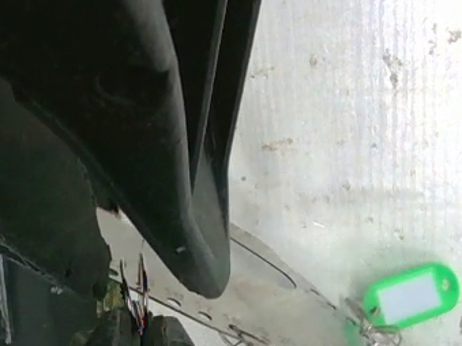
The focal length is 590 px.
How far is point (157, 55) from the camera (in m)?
0.062
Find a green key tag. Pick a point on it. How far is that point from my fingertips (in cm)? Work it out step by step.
Where the fingertips would meet: at (140, 322), depth ≈ 14.9 cm
Green key tag: at (414, 294), depth ≈ 26.2 cm
Ahead = object depth - fingertip depth = 26.2 - 14.9 = 11.3 cm
Right of the fingertips ≈ 12.0 cm
Down from the fingertips ≈ 0.2 cm
Total distance = √(ahead² + right² + down²) = √(11.3² + 12.0² + 0.2²) = 16.5 cm
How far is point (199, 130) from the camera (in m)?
0.108
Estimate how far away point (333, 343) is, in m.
0.277
